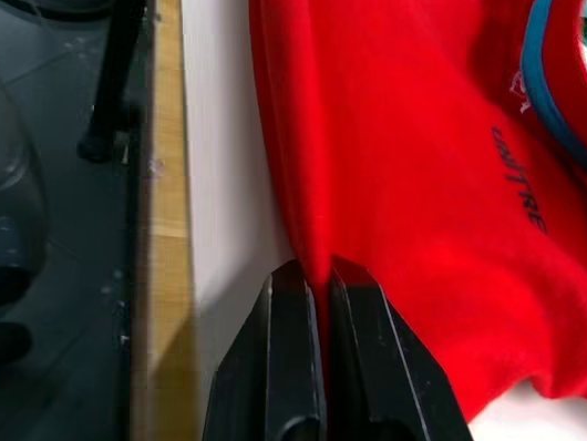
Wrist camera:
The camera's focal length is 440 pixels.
From the lens, pixel (329, 319) is about 80 mm away.
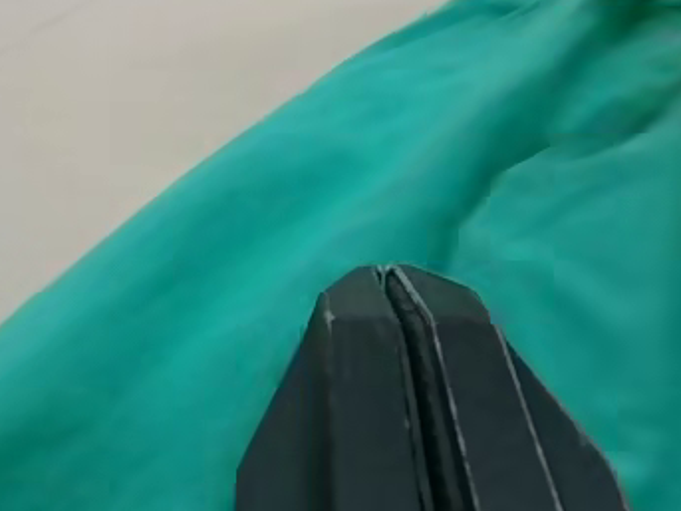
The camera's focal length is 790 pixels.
From the lens, pixel (443, 48) is about 208 mm away.
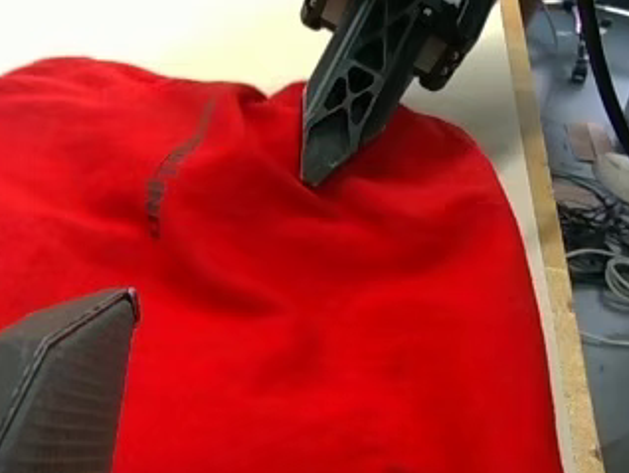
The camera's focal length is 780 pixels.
From the lens, pixel (76, 179) is about 248 mm away.
